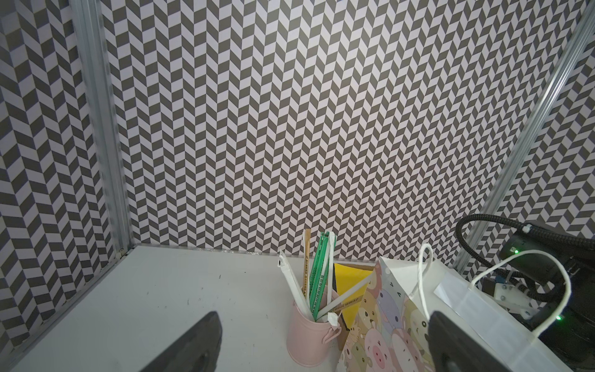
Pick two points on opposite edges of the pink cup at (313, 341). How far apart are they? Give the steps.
True size ~ 8.4 cm
Edge pixels: (288, 329), (328, 349)
Size in the image = sqrt((328 - 288)**2 + (349 - 329)**2) = 45 px
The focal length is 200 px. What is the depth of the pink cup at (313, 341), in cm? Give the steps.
Distance from the camera = focal length * true size / size in the image = 200 * 8.4 / 45 = 37.3 cm
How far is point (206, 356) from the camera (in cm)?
8.0
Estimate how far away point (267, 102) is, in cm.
53.8
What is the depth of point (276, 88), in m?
0.529
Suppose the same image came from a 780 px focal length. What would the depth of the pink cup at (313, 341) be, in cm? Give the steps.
Distance from the camera = focal length * true size / size in the image = 780 * 8.4 / 45 = 145.6 cm
